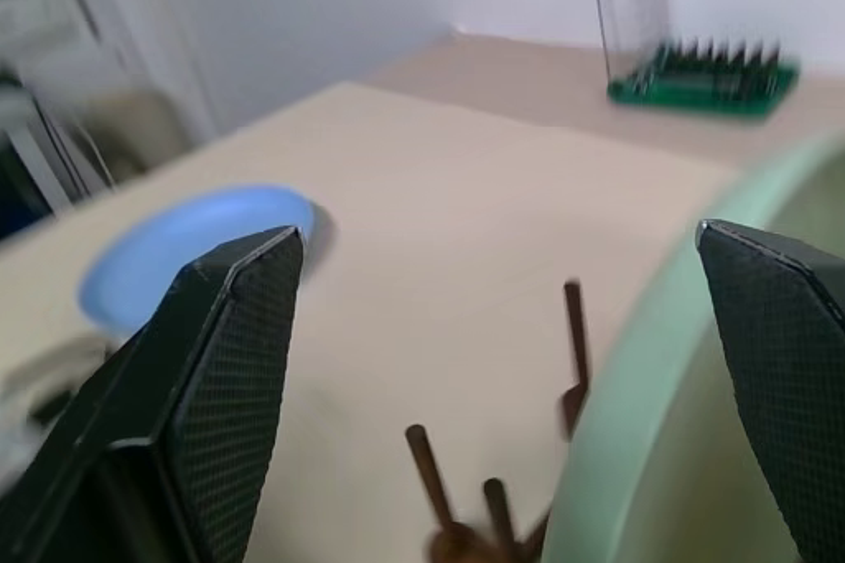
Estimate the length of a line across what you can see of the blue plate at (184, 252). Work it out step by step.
Real span ≈ 19.7 cm
Edges: (81, 308), (297, 192)
Span in pixels = √((297 − 81)² + (308 − 192)²) = 245 px
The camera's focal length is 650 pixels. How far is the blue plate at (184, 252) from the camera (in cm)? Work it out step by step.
Depth = focal length × real span ÷ span in pixels = 650 × 19.7 ÷ 245 = 52.3 cm
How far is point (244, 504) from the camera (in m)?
0.073
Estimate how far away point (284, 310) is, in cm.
9.1
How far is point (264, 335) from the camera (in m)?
0.082
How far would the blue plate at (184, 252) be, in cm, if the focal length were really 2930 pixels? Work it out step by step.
Depth = focal length × real span ÷ span in pixels = 2930 × 19.7 ÷ 245 = 235.6 cm
